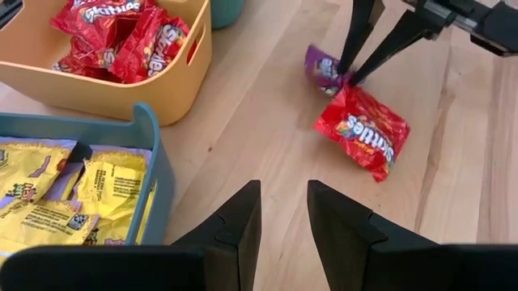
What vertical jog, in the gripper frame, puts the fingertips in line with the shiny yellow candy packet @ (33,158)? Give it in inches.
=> Down: 1.1 inches.
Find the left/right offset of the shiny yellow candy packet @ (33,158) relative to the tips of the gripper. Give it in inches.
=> Left: 8.0 inches.
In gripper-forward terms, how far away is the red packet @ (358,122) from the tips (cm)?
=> 12.7 centimeters.
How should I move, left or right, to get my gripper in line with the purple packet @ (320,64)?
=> Right.
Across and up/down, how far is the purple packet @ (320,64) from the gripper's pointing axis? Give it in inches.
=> Right: 1.8 inches; up: 1.8 inches.
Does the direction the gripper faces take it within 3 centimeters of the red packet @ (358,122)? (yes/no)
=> No.
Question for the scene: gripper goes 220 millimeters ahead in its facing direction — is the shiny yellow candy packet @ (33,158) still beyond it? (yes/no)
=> No.
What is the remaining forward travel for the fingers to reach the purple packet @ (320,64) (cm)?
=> 17.0 centimeters.
